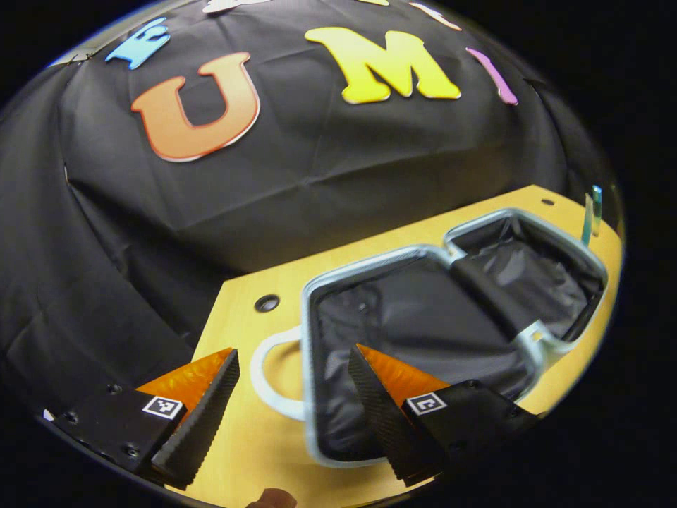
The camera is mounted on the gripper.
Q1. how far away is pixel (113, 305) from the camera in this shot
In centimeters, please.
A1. 28.6 centimeters.

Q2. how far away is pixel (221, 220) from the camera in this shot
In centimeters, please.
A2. 39.8 centimeters.

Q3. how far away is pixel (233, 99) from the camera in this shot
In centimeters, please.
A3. 29.2 centimeters.

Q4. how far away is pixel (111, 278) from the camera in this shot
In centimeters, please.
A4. 29.2 centimeters.

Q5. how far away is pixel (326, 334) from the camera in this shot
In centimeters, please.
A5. 24.4 centimeters.

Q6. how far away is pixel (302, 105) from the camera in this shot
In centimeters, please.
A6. 32.8 centimeters.

